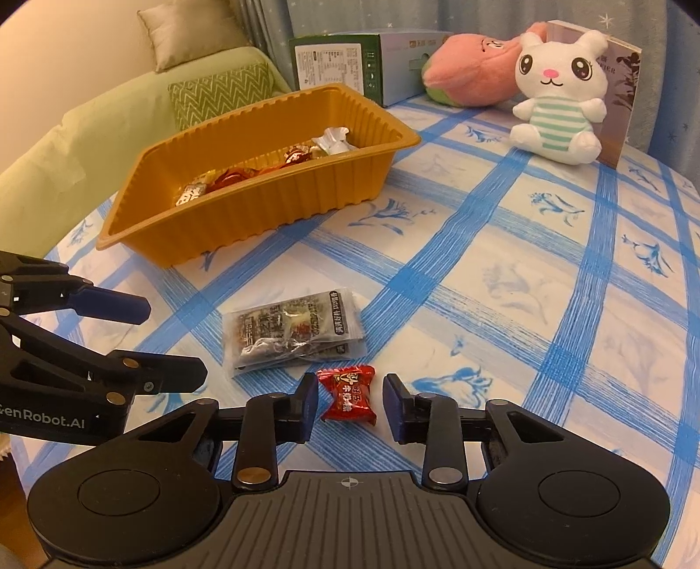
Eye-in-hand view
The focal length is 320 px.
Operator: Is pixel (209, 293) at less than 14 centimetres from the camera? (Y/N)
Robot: N
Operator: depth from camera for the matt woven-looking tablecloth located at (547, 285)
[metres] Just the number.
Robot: 0.207
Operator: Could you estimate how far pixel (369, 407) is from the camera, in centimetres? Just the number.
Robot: 15.7
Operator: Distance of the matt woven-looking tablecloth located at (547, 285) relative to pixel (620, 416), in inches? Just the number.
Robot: 4.3
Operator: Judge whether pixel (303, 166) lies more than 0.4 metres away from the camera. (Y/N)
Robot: N
